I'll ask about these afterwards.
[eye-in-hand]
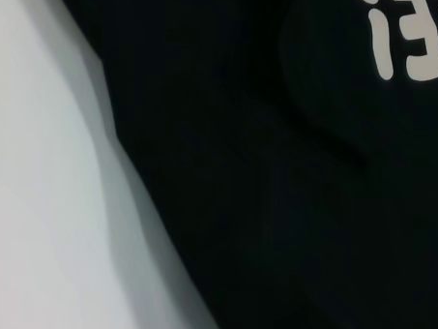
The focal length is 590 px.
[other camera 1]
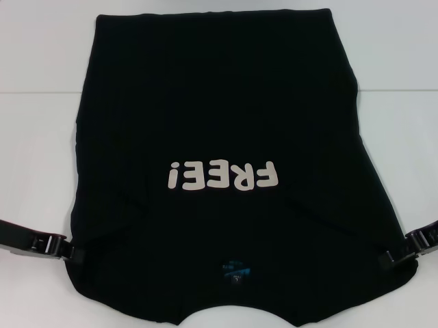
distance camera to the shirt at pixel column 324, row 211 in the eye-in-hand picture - 9.1 inches
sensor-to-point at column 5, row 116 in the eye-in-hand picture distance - 7.4 inches
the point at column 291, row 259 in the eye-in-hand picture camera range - 8.3 inches
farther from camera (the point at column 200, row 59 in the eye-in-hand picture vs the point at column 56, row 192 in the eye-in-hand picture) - the point at column 200, row 59 in the eye-in-hand picture
